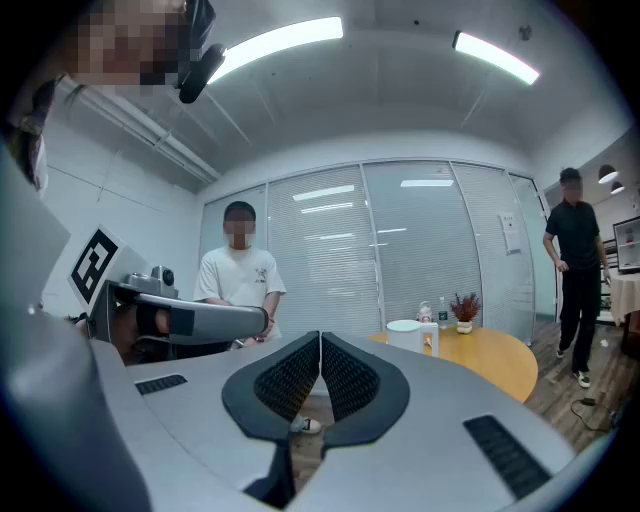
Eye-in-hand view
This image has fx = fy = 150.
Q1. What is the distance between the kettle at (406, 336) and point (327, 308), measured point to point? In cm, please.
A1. Roughly 88.8 centimetres.

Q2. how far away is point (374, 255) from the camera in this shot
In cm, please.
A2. Roughly 127.9 centimetres.

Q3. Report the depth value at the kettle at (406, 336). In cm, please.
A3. Roughly 45.0 centimetres.

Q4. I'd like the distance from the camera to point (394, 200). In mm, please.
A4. Roughly 1311 millimetres.

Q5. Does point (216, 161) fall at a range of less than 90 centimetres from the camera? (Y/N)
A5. N.

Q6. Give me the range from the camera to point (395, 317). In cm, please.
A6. Roughly 117.5 centimetres.

